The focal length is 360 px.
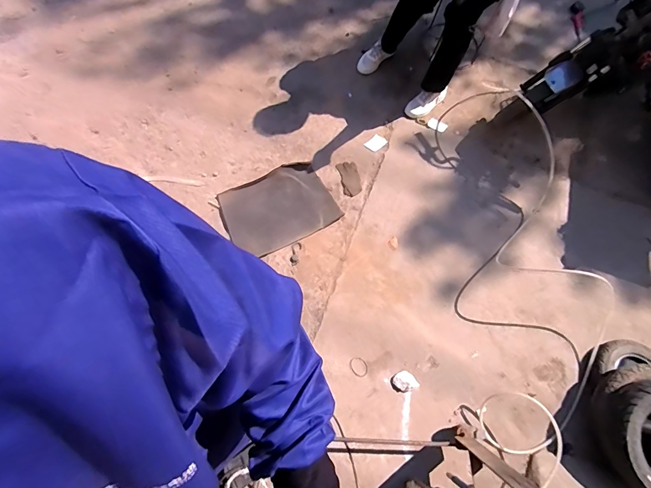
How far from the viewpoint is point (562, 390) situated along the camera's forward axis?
4.524 ft

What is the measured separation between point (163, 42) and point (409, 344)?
6.190ft

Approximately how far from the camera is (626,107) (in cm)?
187.5

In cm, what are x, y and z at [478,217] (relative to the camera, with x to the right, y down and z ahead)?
(68.6, -12.0, 162.8)

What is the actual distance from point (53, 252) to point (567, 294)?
174.5cm

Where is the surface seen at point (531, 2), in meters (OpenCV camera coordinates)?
(1.168, -1.369, 2.064)

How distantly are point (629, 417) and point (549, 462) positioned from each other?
29.5 cm

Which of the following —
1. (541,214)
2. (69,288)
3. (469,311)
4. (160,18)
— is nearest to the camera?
(69,288)

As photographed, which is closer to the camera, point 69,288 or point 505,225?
point 69,288

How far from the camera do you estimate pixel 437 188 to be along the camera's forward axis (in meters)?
1.679

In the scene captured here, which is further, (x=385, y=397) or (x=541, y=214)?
(x=541, y=214)

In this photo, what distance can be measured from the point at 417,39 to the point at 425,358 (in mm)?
1672

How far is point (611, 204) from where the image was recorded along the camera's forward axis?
171.3cm

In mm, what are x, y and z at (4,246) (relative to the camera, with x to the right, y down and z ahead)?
(-108, 1, 123)

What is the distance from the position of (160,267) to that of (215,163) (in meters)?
1.604

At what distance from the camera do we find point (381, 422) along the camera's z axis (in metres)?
1.321

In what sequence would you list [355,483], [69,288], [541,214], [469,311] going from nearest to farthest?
[69,288], [355,483], [469,311], [541,214]

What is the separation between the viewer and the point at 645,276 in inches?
61.40

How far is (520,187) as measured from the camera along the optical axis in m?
1.689

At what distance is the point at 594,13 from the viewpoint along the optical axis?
6.671 feet

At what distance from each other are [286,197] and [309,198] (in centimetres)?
10.3

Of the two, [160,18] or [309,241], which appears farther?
[160,18]

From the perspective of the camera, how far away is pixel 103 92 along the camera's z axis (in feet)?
5.768
